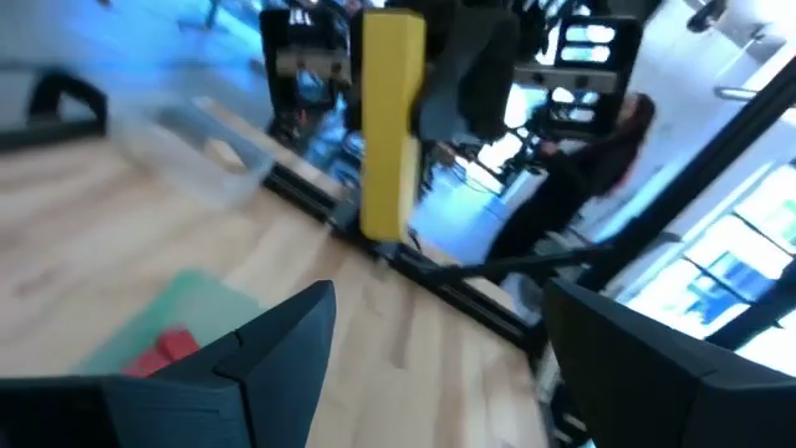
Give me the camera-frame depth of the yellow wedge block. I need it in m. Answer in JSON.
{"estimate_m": 0.122}
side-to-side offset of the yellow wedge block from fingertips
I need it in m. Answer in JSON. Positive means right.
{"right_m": -0.013}
